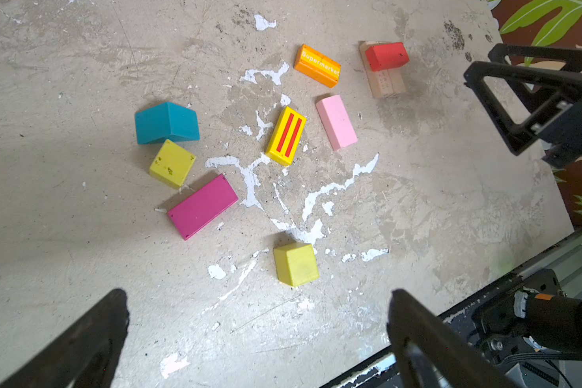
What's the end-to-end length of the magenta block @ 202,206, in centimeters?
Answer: 6.0cm
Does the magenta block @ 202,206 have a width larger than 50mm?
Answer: no
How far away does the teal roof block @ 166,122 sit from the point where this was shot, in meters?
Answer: 0.237m
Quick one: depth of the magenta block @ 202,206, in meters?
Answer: 0.244m
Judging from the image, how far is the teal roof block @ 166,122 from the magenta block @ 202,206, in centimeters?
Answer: 7.8cm
